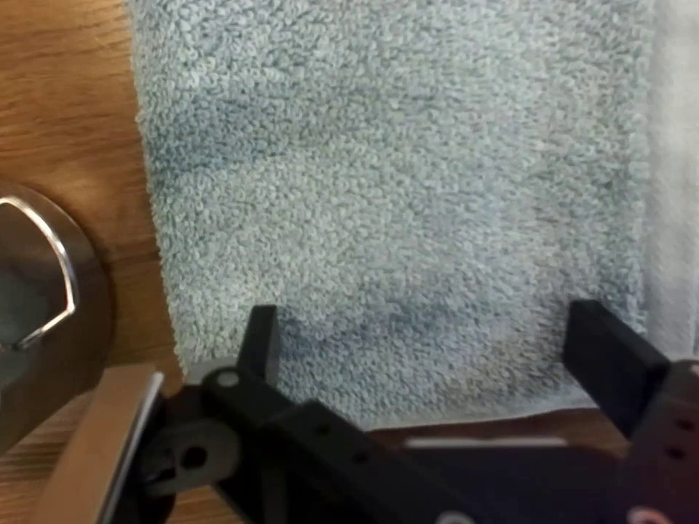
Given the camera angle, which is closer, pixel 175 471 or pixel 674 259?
pixel 175 471

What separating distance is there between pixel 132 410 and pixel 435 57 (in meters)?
0.122

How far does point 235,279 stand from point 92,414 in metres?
0.079

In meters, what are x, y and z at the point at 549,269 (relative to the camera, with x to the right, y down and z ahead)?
(0.060, 0.002, 0.162)

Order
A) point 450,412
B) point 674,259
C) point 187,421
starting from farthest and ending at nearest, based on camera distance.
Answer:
point 450,412 > point 674,259 > point 187,421

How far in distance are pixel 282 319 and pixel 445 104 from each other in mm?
83

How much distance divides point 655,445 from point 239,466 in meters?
0.079

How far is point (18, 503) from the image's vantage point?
209 mm

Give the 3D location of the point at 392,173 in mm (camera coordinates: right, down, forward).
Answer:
(13, -27, 162)

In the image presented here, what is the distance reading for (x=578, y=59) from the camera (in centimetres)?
15.1

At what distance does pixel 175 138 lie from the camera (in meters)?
0.167

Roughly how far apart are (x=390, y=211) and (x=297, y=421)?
86 millimetres

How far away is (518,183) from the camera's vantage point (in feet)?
0.521

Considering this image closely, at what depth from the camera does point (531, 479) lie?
88 millimetres

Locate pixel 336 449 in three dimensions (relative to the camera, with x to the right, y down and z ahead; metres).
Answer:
(-0.002, 0.030, 0.085)

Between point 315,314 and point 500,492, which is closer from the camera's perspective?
point 500,492

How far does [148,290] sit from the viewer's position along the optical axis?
0.188m

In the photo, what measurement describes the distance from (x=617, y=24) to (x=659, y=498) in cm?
12.5

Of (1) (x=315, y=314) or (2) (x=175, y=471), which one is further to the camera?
(1) (x=315, y=314)

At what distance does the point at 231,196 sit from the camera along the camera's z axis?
16.8 centimetres

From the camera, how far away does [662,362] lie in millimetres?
127

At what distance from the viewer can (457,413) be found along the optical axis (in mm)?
173

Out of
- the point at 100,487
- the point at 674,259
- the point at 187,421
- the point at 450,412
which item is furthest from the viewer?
the point at 450,412
